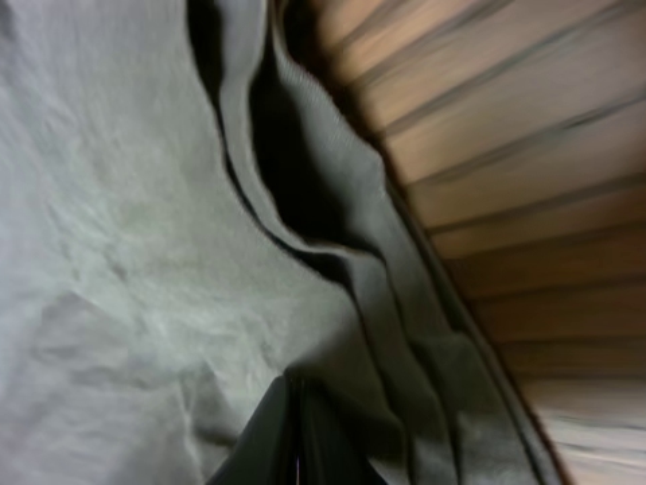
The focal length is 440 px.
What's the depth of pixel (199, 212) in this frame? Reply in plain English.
The estimated depth of pixel (199, 212) from the camera is 9.2 centimetres.
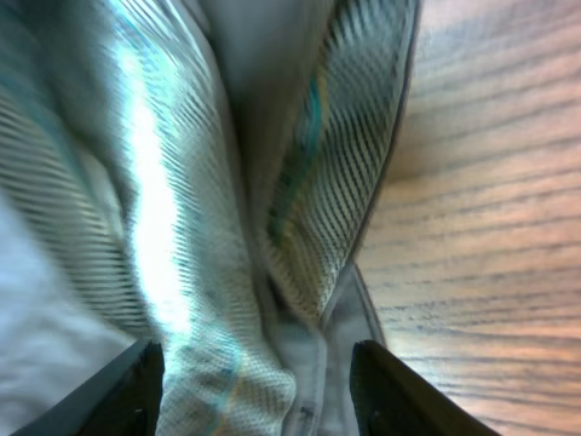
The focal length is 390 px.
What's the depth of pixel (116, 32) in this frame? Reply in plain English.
The estimated depth of pixel (116, 32) from the camera is 14.2 centimetres.
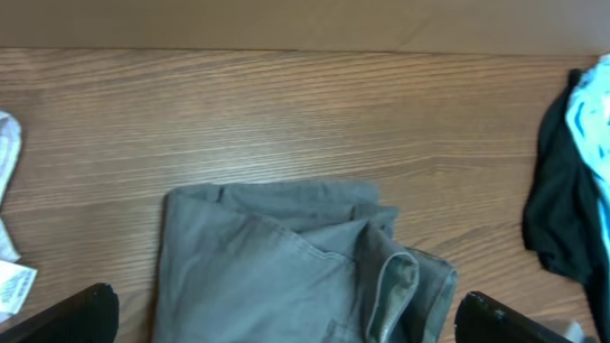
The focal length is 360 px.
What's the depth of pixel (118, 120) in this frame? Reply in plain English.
The estimated depth of pixel (118, 120) from the camera is 36.7 centimetres.
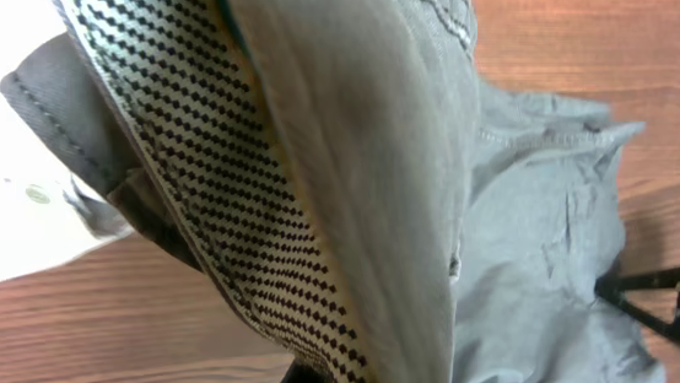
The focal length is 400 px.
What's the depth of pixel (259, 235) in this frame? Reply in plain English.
The estimated depth of pixel (259, 235) from the camera is 9.0 centimetres.
